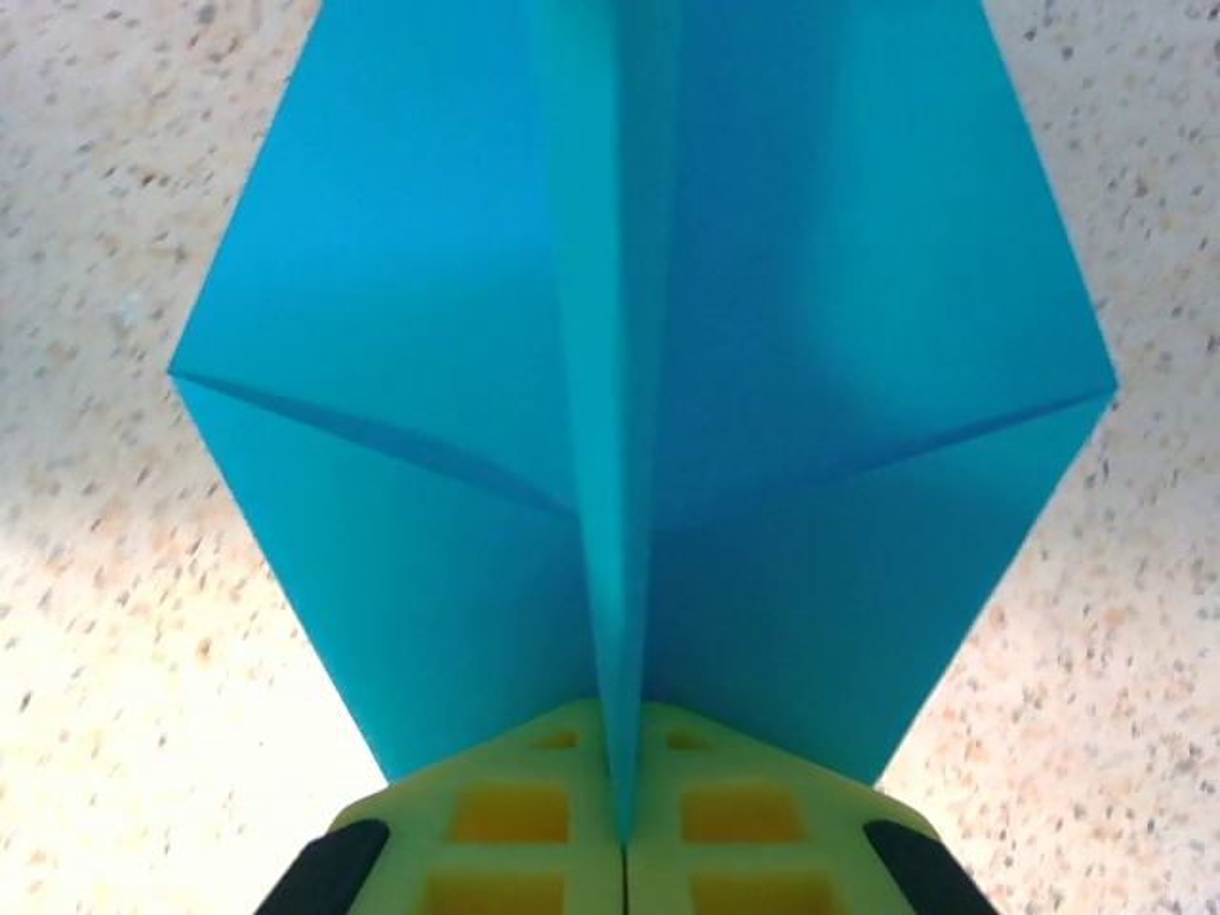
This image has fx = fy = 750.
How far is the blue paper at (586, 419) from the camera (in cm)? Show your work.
Real span ≈ 9.3 cm
Edge pixels: (195, 419), (1095, 419)
Span in the image = 1095 − 195 = 900 px
Depth = focal length × real span / span in the image = 750 × 9.3 / 900 = 7.8 cm
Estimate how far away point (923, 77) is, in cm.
7.2
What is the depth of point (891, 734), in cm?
8.5
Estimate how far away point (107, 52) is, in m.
0.170
